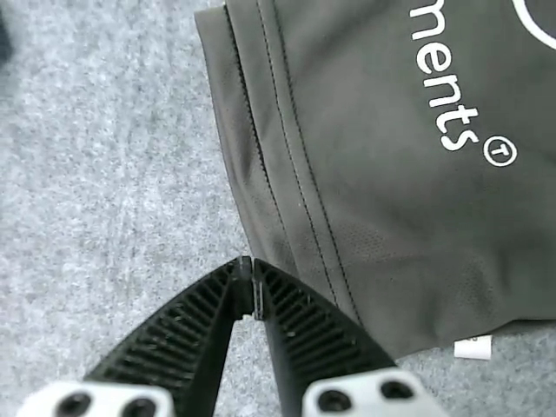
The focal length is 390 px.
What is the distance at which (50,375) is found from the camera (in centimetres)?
17.3

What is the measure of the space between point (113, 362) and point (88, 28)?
0.460 feet

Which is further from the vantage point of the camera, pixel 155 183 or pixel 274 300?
pixel 155 183

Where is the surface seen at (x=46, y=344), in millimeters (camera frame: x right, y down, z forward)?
(-96, 61, 172)

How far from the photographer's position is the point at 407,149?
0.155m

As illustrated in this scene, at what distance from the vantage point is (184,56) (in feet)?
0.532

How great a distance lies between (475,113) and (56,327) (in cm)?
19.2

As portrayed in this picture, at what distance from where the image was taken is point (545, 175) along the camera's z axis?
149mm

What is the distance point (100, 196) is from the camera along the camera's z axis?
0.550 ft

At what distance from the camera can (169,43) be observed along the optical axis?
0.163 m

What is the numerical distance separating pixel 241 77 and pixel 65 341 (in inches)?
5.31

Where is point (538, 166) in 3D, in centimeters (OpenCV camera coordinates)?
(10.2, -1.4, 14.9)

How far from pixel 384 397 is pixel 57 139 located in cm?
15.9

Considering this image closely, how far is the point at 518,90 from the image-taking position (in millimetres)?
148

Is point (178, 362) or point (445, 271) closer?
point (178, 362)

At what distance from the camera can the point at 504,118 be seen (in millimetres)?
149

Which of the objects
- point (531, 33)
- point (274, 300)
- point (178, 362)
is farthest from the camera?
point (531, 33)

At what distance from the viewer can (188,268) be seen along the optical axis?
0.165 meters

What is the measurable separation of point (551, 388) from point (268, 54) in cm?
17.1

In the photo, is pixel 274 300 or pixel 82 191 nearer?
pixel 274 300

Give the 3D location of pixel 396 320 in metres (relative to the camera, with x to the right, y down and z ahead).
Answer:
(0.051, 0.046, 0.158)

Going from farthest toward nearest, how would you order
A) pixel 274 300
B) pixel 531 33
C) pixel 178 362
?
1. pixel 531 33
2. pixel 274 300
3. pixel 178 362

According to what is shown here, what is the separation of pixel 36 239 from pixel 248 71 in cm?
11.5
